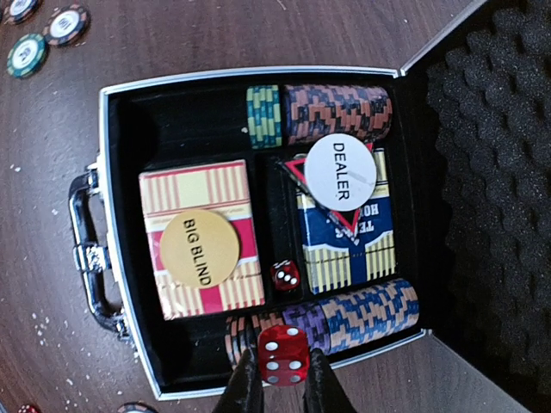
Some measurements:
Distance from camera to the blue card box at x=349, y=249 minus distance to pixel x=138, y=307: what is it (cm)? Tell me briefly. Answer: 3.4 centimeters behind.
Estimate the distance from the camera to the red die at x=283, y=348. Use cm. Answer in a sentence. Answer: It's about 8.3 centimeters away.
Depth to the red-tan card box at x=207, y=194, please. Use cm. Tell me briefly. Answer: Around 16.9 centimeters.
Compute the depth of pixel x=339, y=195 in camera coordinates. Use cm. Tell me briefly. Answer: Maybe 17.1 centimeters.
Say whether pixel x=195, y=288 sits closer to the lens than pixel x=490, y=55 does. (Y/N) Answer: N
